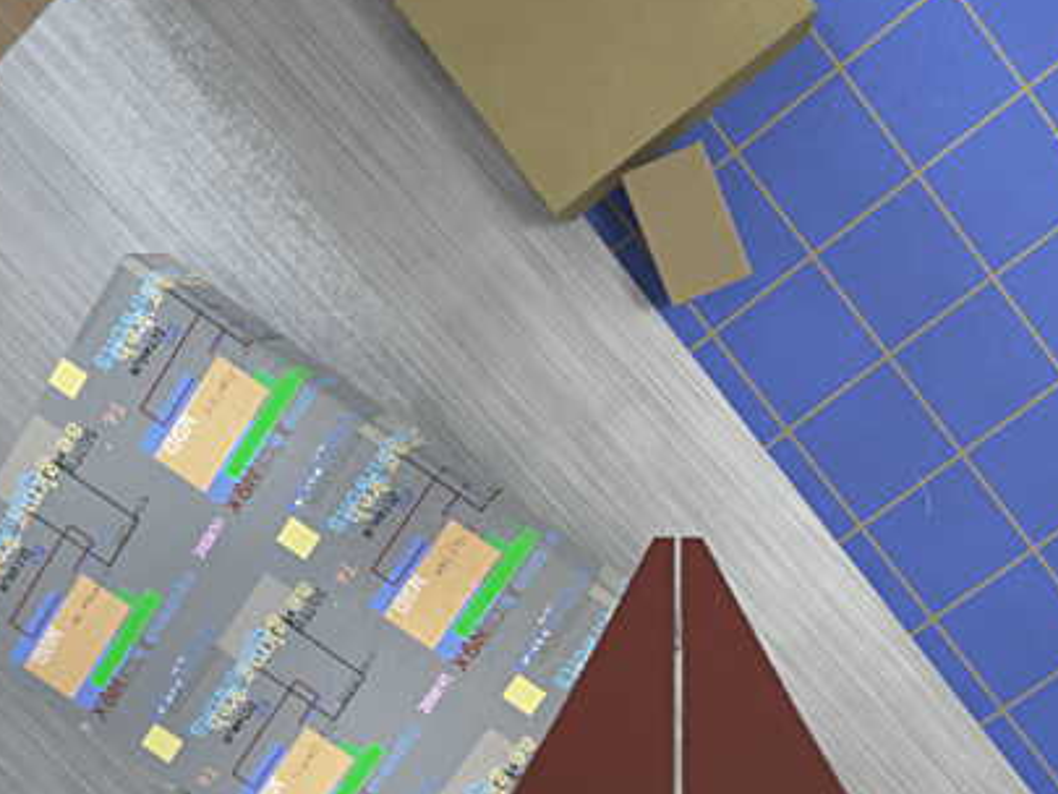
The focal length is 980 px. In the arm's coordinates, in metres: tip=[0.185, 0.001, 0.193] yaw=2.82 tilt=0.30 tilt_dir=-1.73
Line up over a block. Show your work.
Block: pixel (685, 223)
Going straight down, the gripper lands at: (708, 387)
Error right in the picture ≈ -0.007 m
Error up in the picture ≈ 0.057 m
Picture right, in the arm's axes = (cos(yaw), sin(yaw)) = (cos(2.82), sin(2.82)) = (-0.949, 0.316)
Picture up, in the arm's axes = (-sin(yaw), cos(yaw)) = (-0.316, -0.949)
Move = error right × picture right + error up × picture up = -0.007 × (-0.949, 0.316) + 0.057 × (-0.316, -0.949) = (-0.011, -0.056) m
New position = tip + move = (0.185, 0.001) + (-0.011, -0.056) = (0.174, -0.055) m
Distance to move = √((-0.011)² + (-0.056)²) = 0.057 m
Already lined up (within 0.02 m)? 0.057 ≥ 0.02, so no
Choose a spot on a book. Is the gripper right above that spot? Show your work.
Book: pixel (272, 594)
Going straight down, the gripper lands at: (708, 387)
Error right in the picture ≈ -0.156 m
Error up in the picture ≈ -0.072 m
Picture right, in the arm's axes = (cos(yaw), sin(yaw)) = (cos(2.82), sin(2.82)) = (-0.949, 0.316)
Picture up, in the arm's axes = (-sin(yaw), cos(yaw)) = (-0.316, -0.949)
Move = error right × picture right + error up × picture up = -0.156 × (-0.949, 0.316) + (-0.072) × (-0.316, -0.949) = (0.171, 0.019) m
New position = tip + move = (0.185, 0.001) + (0.171, 0.019) = (0.356, 0.020) m
Distance to move = √(0.171² + 0.019²) = 0.172 m
Lined up (within 0.02 m)? 0.172 ≥ 0.02, so no
